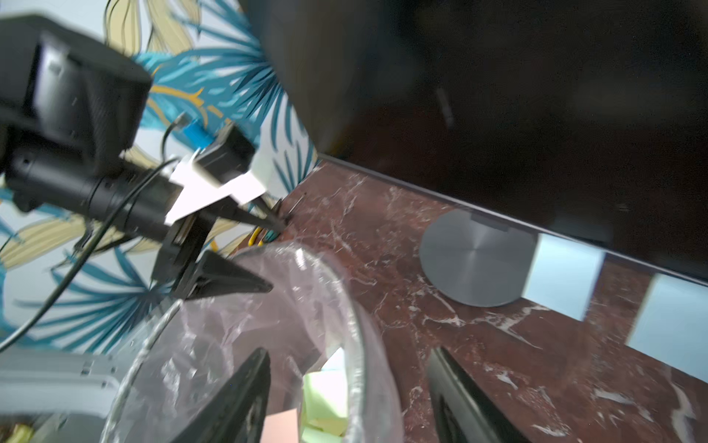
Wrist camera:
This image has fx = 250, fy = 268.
- end effector centering move for the pink sticky note at pixel <281, 423>: 7.8 cm left / 23.7 cm down
- the pink sticky note at pixel <281, 423> ahead of fingertips along the tool axis: 9.4 cm
- camera range to the pale blue sticky note at pixel <566, 265>: 26.3 cm
- the pale blue sticky note at pixel <566, 265> L-R distance from jaws: 23.0 cm right
